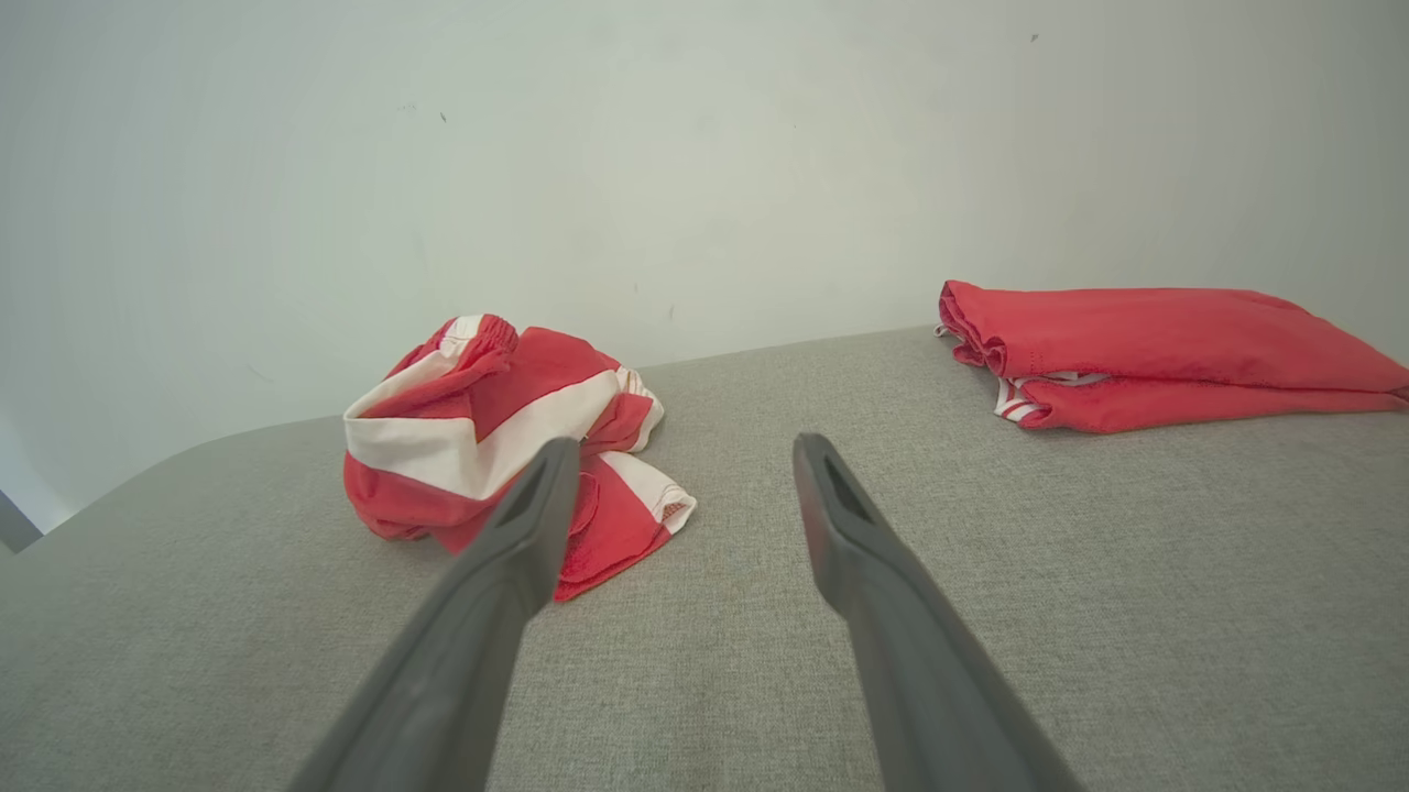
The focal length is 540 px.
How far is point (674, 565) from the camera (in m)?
0.243
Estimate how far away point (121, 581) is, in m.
0.321
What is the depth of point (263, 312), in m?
0.662
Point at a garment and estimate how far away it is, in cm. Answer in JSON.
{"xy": [491, 392], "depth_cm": 26.2}
